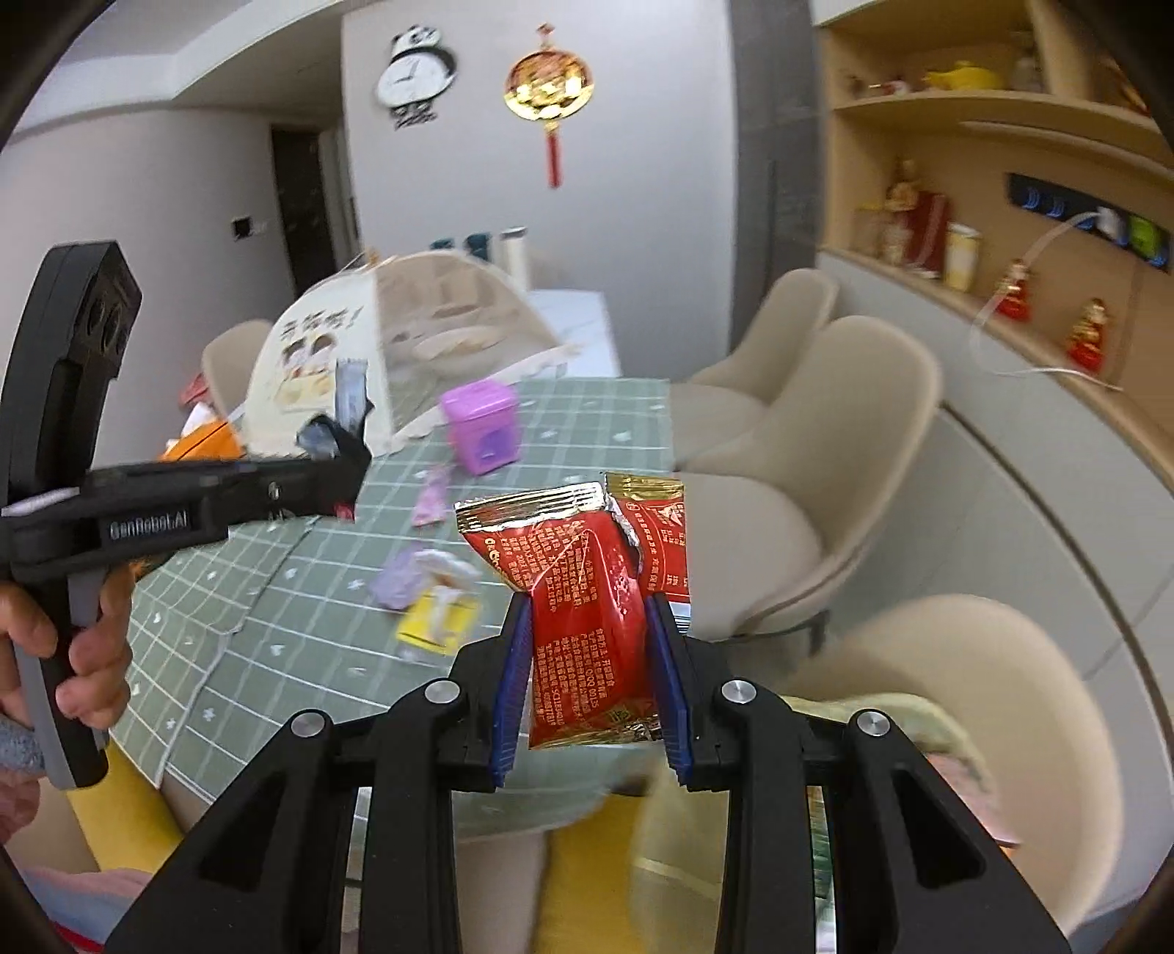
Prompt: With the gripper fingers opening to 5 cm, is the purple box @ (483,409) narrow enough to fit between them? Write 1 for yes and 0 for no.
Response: 0

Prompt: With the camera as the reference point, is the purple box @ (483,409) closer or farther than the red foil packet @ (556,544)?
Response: farther

